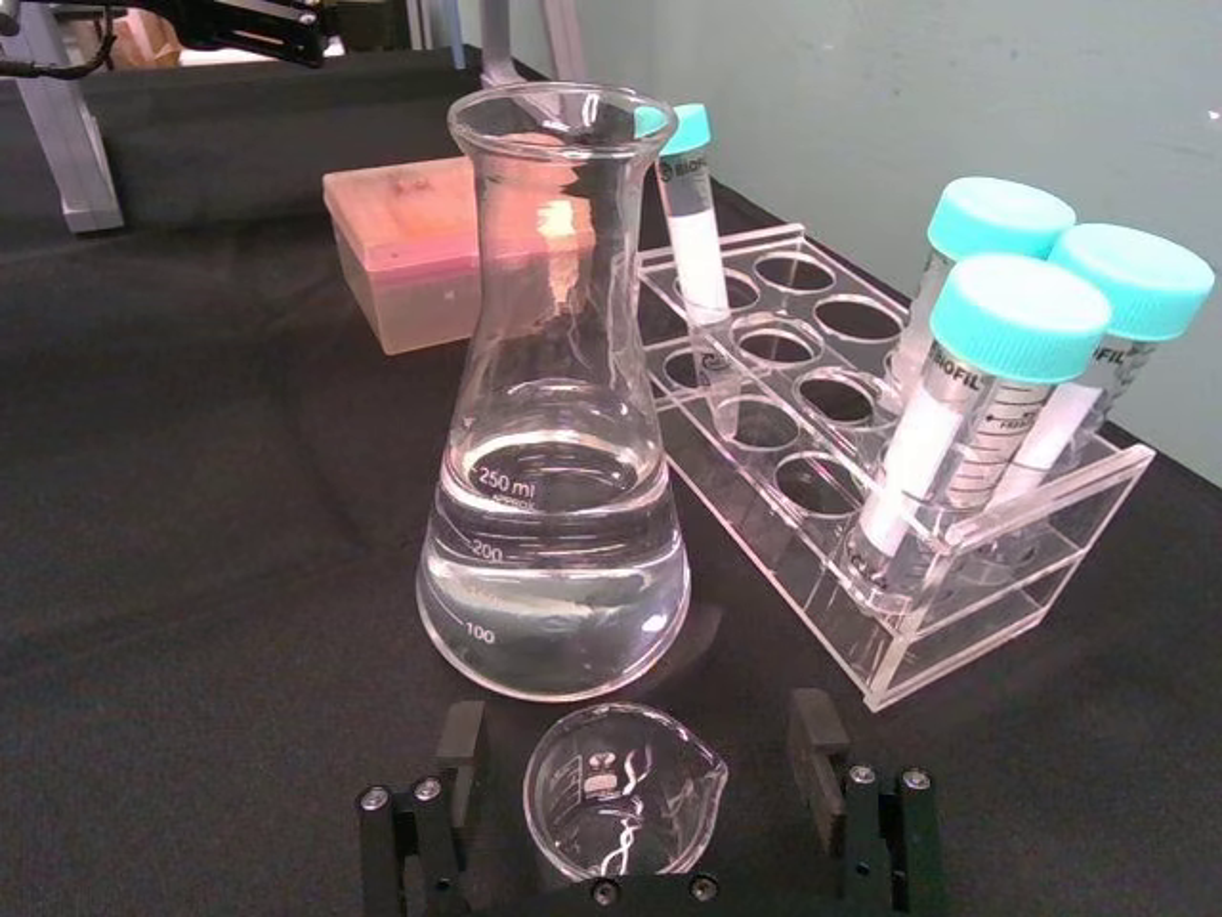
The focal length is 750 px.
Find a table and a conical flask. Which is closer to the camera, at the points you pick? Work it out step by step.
Table: pixel (231, 478), depth ≈ 27.9 cm
Conical flask: pixel (552, 574), depth ≈ 19.2 cm
Compare the depths: 19.2 < 27.9
Closer to the camera: conical flask
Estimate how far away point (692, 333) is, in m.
0.269
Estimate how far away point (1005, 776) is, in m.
0.210
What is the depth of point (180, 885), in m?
0.177
